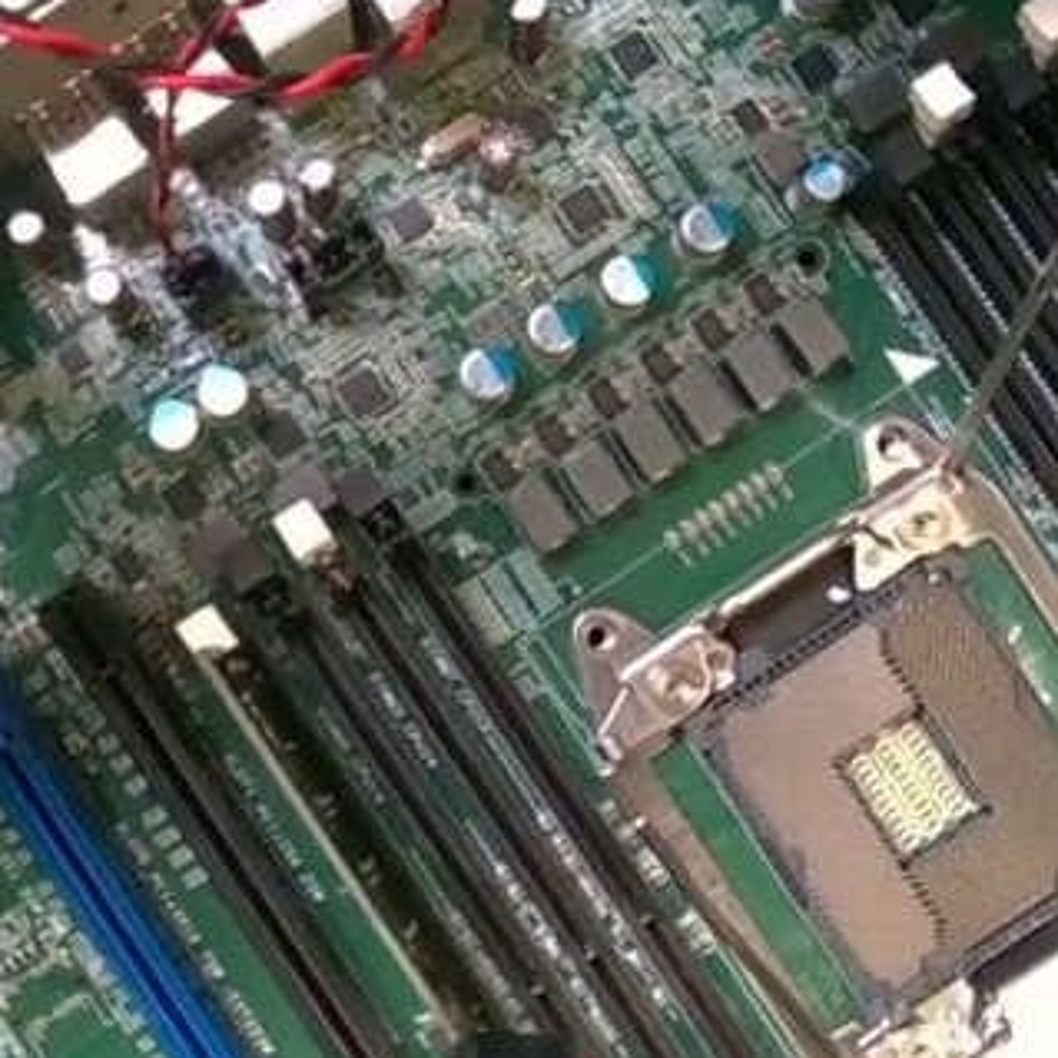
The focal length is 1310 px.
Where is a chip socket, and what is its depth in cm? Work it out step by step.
Position in the image: (893, 757)
Edges: (810, 634), (1014, 941)
Size in the image = sqrt((1014 - 810)**2 + (941 - 634)**2) = 369 px
Actual size ~ 5.8 cm
Distance from the camera = focal length * actual size / size in the image = 1310 * 5.8 / 369 = 20.6 cm
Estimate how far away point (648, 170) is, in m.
0.211
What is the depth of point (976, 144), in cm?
19.7
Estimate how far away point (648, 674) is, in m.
0.205
